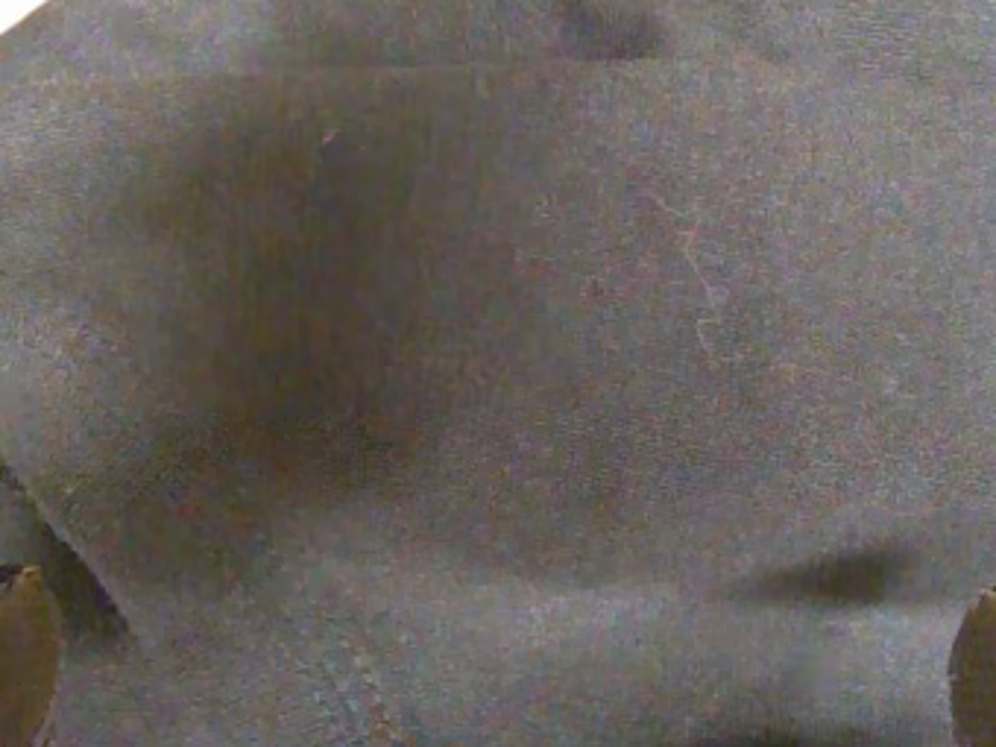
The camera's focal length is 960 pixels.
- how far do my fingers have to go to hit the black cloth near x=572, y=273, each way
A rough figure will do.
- 11 mm right / 1 mm up / 80 mm forward
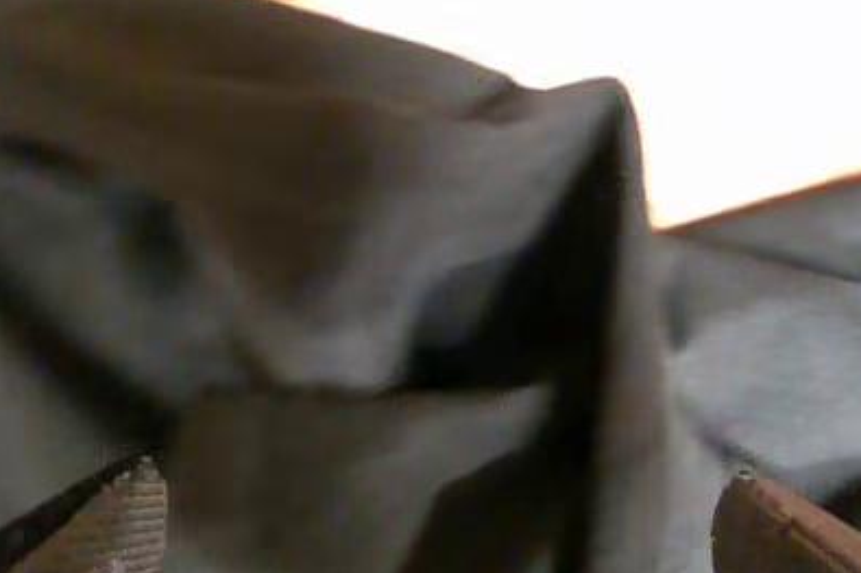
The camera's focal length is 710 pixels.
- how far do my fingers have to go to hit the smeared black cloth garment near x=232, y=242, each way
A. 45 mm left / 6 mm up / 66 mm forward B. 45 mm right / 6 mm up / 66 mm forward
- A
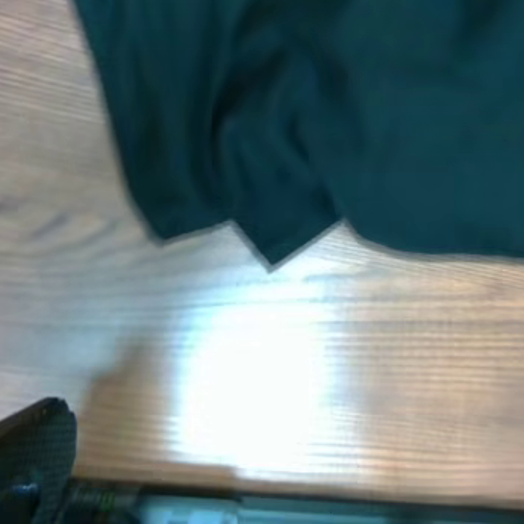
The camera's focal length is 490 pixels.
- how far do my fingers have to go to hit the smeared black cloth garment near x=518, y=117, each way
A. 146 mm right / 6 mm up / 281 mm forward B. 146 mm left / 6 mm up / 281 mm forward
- A
